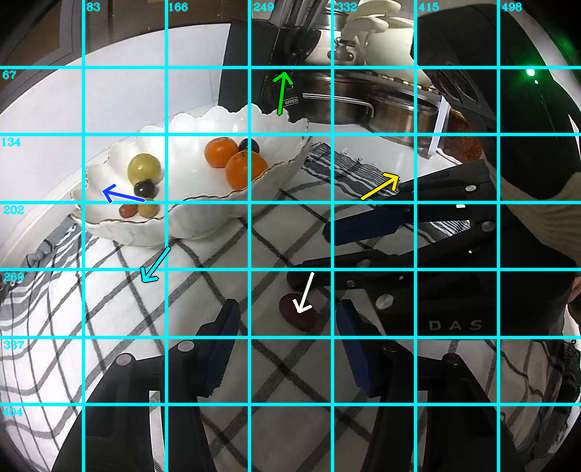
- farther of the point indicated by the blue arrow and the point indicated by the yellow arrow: point indicated by the yellow arrow
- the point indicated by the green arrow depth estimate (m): 0.261
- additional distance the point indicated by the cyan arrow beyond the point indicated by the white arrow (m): 0.026
